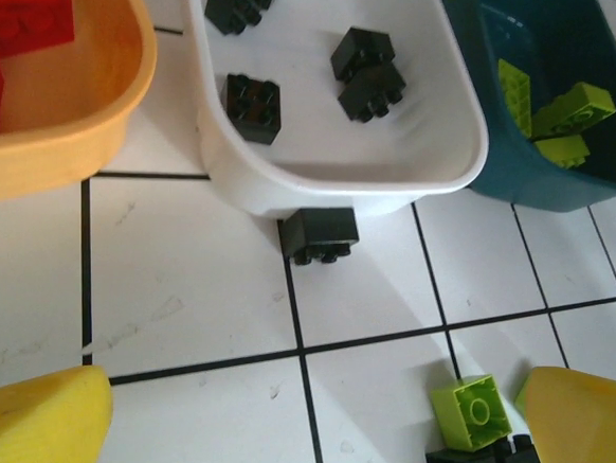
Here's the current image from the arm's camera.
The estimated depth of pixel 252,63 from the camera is 27.0 centimetres.
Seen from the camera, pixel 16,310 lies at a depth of 17.5 centimetres.
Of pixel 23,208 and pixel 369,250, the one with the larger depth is pixel 369,250.
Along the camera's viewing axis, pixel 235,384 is 20.0 centimetres out.
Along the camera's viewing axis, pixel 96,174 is 20.9 centimetres out.
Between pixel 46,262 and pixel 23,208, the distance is 2.8 centimetres.
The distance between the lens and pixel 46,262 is 18.6 centimetres.
